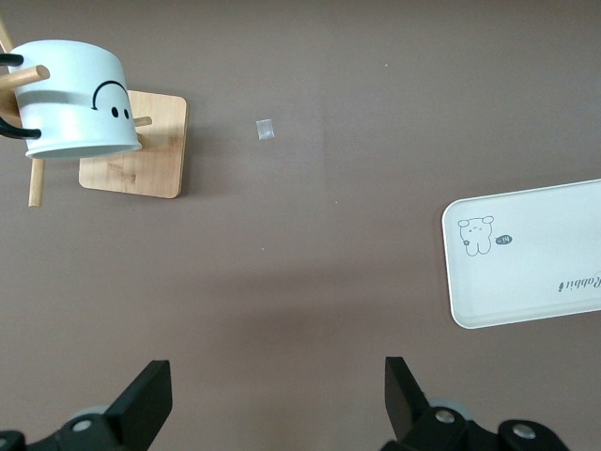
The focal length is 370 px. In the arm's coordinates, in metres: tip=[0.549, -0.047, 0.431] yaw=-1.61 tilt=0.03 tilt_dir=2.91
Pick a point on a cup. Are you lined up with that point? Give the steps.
Cup: pixel (76, 112)
Where the gripper would land: (299, 235)
Gap right in the picture ~ -0.175 m
Gap up in the picture ~ 0.146 m
Picture right, in the arm's axes = (cos(yaw), sin(yaw)) = (cos(-1.61), sin(-1.61)) = (-0.039, -0.999)
Picture up, in the arm's axes = (-sin(yaw), cos(yaw)) = (0.999, -0.039)
Move = gap right * picture right + gap up * picture up = -0.175 * (-0.039, -0.999) + 0.146 * (0.999, -0.039) = (0.153, 0.169) m
Goal = tip + move = (0.549, -0.047) + (0.153, 0.169) = (0.702, 0.122) m
Length of the move = sqrt(0.153**2 + 0.169**2) = 0.228 m
Lined up (within 0.02 m)? 0.228 >= 0.02, so no
